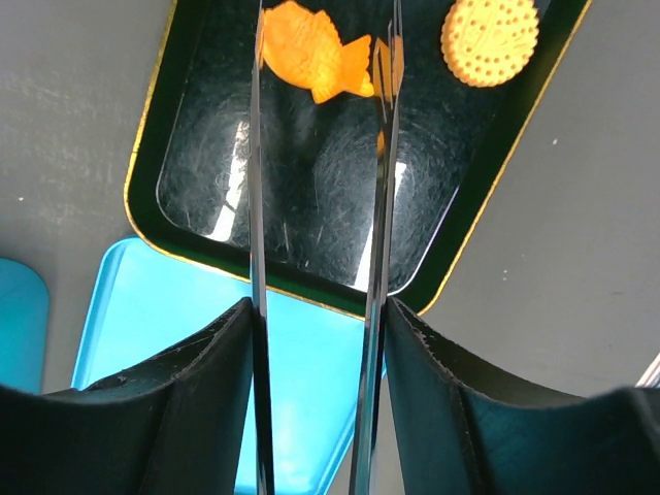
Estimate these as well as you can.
### quick q: the orange fish-shaped cookie at pixel x=309, y=57 under 11 cm from the cam? Answer in JSON.
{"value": false}

### Give me the direct distance from the black gold-rimmed tray at pixel x=206, y=155 to the orange fish-shaped cookie at pixel x=309, y=57. [centimeters] Answer in JSON.
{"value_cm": 7.5}

### Estimate depth: the black gold-rimmed tray at pixel x=206, y=155. [centimeters] Answer in JSON.
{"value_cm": 22.0}

### Which is nearer to the camera, would you say: the round orange dotted cookie at pixel x=490, y=39 or pixel x=184, y=395? Answer in JSON.
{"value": "pixel x=184, y=395"}

### Of the two, pixel x=175, y=64 and pixel x=465, y=219, which is closest to the camera? Answer in JSON.
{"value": "pixel x=175, y=64"}

### How far is pixel x=549, y=256 from where the picture was taken, in centimeters? Answer in JSON.
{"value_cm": 26.0}

### Judging from the image, how far is the round orange dotted cookie at pixel x=490, y=39 from pixel x=361, y=251, in centimeters? Answer in JSON.
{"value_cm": 13.1}

### Find the distance between pixel x=415, y=269 and the camera. [centimeters] Answer in JSON.
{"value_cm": 25.1}

